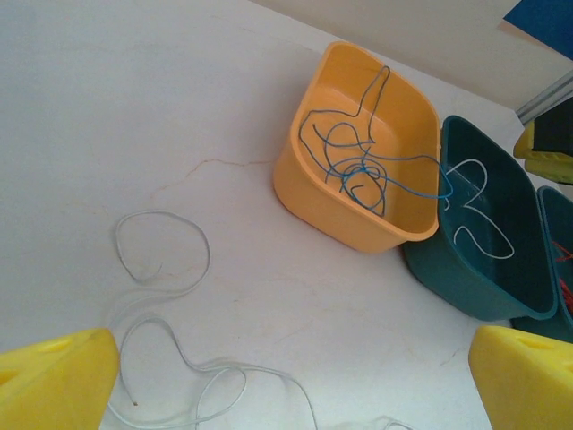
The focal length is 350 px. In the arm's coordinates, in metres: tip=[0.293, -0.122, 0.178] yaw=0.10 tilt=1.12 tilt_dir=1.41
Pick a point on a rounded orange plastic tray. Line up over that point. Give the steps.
Rounded orange plastic tray: pixel (331, 202)
Where the gripper would land: (167, 406)
Offset right in the picture ≈ 0.092 m
Offset up in the picture ≈ 0.148 m
Picture right, in the arm's axes = (cos(yaw), sin(yaw)) = (cos(0.10), sin(0.10)) = (0.995, 0.100)
Picture up, in the arm's axes = (-sin(yaw), cos(yaw)) = (-0.100, 0.995)
Move = offset right × picture right + offset up × picture up = 0.092 × (0.995, 0.100) + 0.148 × (-0.100, 0.995) = (0.077, 0.156) m
Goal = tip + move = (0.293, -0.122) + (0.077, 0.156) = (0.370, 0.034) m
Length of the move = √(0.077² + 0.156²) = 0.174 m
Already lined up (within 0.02 m)? 0.174 ≥ 0.02, so no
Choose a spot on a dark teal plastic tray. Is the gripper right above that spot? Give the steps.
Dark teal plastic tray: pixel (474, 291)
Where the gripper would land: (167, 406)
Offset right in the picture ≈ 0.252 m
Offset up in the picture ≈ 0.102 m
Picture right, in the arm's axes = (cos(yaw), sin(yaw)) = (cos(0.10), sin(0.10)) = (0.995, 0.100)
Picture up, in the arm's axes = (-sin(yaw), cos(yaw)) = (-0.100, 0.995)
Move = offset right × picture right + offset up × picture up = 0.252 × (0.995, 0.100) + 0.102 × (-0.100, 0.995) = (0.241, 0.127) m
Goal = tip + move = (0.293, -0.122) + (0.241, 0.127) = (0.534, 0.005) m
Length of the move = √(0.241² + 0.127²) = 0.272 m
Lined up (within 0.02 m)? 0.272 ≥ 0.02, so no
